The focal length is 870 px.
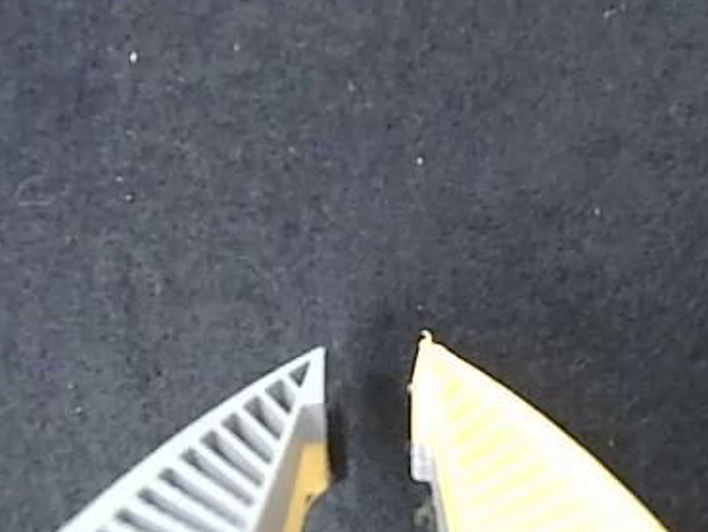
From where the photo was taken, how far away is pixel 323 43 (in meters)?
0.12

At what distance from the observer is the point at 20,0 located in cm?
12.8

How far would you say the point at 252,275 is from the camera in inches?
5.01

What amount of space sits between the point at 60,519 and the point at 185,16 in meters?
0.08

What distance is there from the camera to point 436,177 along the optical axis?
121mm

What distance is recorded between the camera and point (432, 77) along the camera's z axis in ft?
0.39

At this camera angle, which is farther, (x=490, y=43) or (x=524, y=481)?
(x=490, y=43)

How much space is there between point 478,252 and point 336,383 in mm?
28

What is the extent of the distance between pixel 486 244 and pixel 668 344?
0.092ft

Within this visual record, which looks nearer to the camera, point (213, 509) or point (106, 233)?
point (213, 509)

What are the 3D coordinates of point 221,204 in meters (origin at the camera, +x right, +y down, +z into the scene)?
(-0.019, -0.009, 0.127)

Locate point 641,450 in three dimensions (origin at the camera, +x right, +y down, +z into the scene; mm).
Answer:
(40, 25, 121)

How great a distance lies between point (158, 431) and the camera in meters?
0.13

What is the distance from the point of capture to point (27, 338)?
0.13 m

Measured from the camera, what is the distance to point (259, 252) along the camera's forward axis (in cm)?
12.7

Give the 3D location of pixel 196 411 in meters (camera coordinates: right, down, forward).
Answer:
(-0.023, 0.022, 0.131)

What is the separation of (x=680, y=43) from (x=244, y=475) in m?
0.08

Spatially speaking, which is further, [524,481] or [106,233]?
[106,233]

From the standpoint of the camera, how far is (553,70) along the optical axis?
117 mm

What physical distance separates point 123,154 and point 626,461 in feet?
0.28

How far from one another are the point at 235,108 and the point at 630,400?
0.07 metres
